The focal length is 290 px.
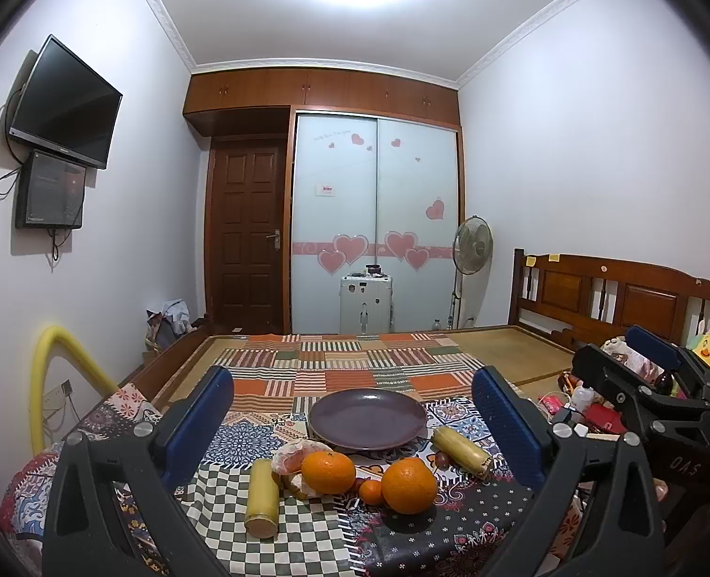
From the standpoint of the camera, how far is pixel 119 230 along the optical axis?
4.172 ft

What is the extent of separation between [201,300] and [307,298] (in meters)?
1.30

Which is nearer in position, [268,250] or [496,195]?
[496,195]

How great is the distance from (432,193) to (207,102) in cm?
219.1

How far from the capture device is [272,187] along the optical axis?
107.27 inches

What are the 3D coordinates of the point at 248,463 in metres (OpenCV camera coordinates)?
(-0.152, 0.250, 0.336)

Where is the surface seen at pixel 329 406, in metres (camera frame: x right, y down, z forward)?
(-0.045, 0.211, 0.484)

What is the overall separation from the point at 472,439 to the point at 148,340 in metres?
2.04

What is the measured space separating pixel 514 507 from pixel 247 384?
92.5 centimetres

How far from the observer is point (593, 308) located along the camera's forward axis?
43.89 inches

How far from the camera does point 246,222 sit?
273.2cm

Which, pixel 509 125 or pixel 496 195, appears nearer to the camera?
pixel 509 125

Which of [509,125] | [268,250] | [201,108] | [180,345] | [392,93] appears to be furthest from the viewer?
[268,250]

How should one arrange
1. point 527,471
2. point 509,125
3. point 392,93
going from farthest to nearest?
point 392,93, point 509,125, point 527,471

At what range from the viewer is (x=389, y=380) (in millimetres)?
1031

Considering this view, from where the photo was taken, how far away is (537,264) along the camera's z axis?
1.53 m

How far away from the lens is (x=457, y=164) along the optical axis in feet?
7.82

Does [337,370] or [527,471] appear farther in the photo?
[337,370]

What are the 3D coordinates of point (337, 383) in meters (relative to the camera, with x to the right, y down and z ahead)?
(-0.063, 0.341, 1.004)

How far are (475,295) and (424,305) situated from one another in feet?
1.50

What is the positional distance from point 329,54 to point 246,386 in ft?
8.47

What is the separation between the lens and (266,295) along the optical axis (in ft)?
9.35

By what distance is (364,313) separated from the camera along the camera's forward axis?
2.04 metres
